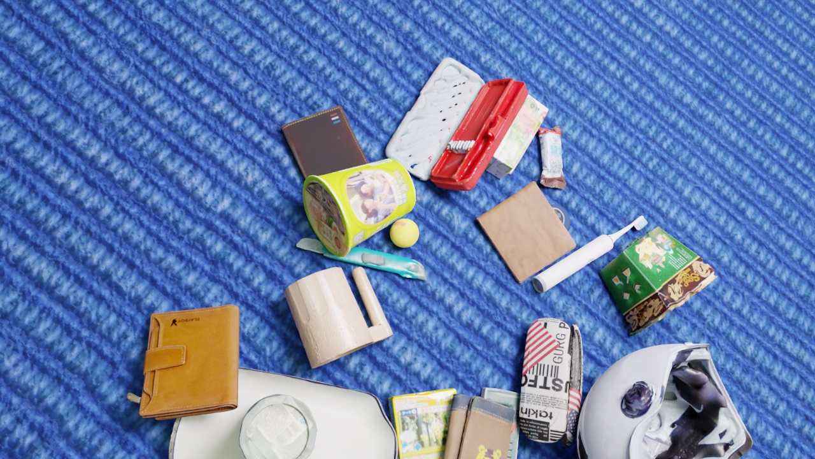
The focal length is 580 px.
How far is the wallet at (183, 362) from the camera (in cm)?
69.0
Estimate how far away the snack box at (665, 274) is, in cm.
84.8
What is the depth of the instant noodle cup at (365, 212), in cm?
77.7
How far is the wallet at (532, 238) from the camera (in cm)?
84.8
